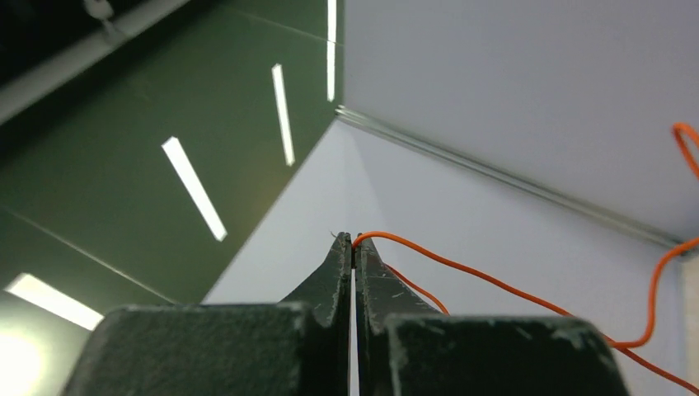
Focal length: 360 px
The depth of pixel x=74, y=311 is 0.790 m.
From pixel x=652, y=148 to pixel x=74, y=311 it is 1.295 m.
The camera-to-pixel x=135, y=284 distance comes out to 0.829 m.
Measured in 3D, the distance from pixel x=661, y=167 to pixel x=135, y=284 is 1.201 m.
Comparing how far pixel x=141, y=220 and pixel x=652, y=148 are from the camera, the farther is pixel x=141, y=220.
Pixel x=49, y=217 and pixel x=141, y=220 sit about 0.235 m from each other.
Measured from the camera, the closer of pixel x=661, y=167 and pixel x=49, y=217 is pixel x=661, y=167.
